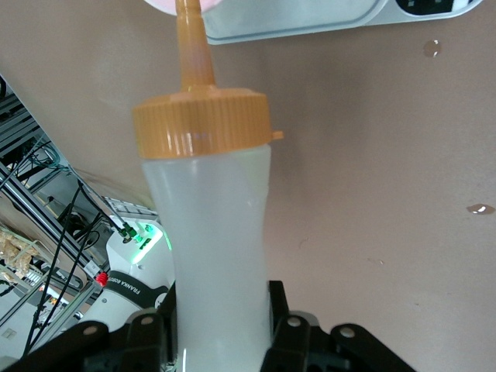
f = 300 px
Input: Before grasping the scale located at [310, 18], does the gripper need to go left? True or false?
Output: False.
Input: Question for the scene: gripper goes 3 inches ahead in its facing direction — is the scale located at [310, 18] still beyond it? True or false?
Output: False.
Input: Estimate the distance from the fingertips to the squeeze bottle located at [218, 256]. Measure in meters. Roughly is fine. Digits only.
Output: 0.08
